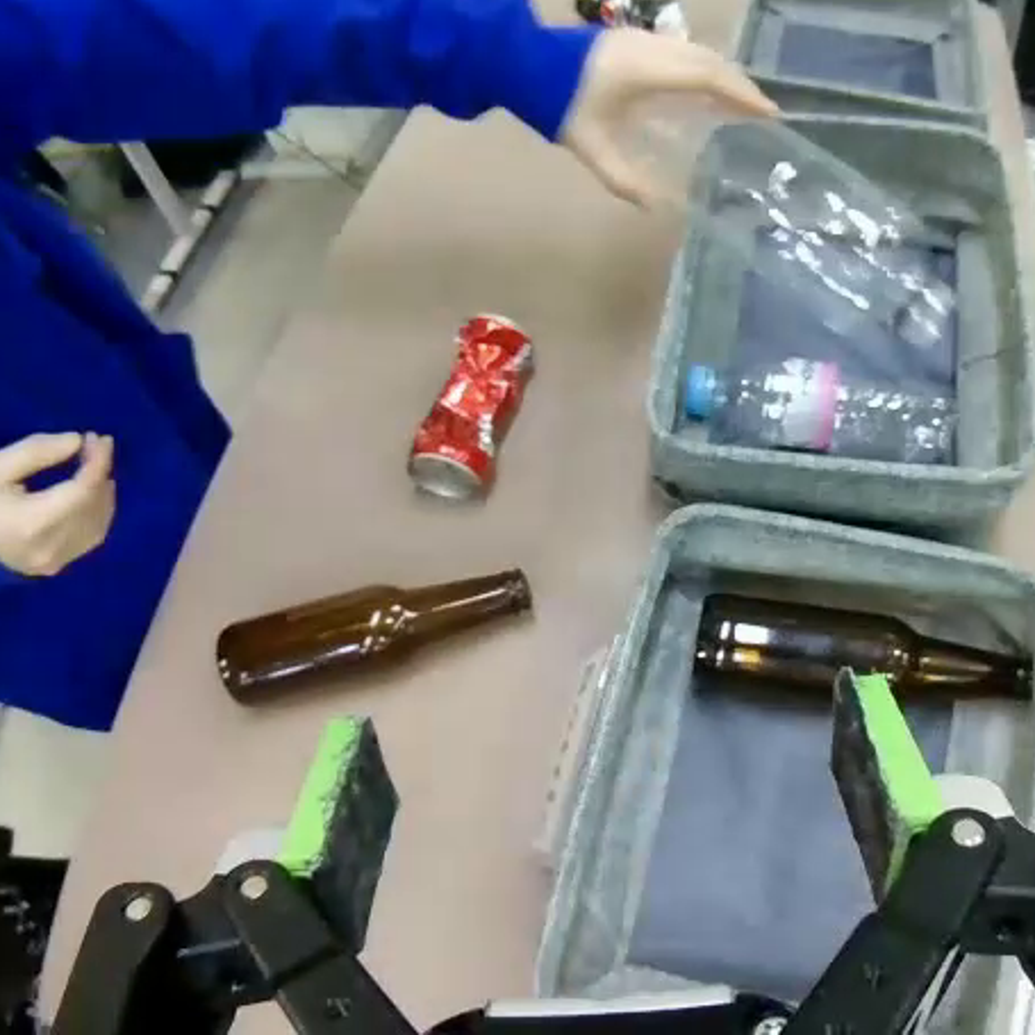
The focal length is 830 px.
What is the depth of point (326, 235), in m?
2.11
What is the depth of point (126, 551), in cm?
59.9
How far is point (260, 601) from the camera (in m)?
0.54
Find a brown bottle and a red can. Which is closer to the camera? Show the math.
Brown bottle: pixel (271, 653), depth: about 46.1 cm
Red can: pixel (458, 437), depth: about 52.0 cm
Comparison: 46.1 < 52.0
Closer: brown bottle
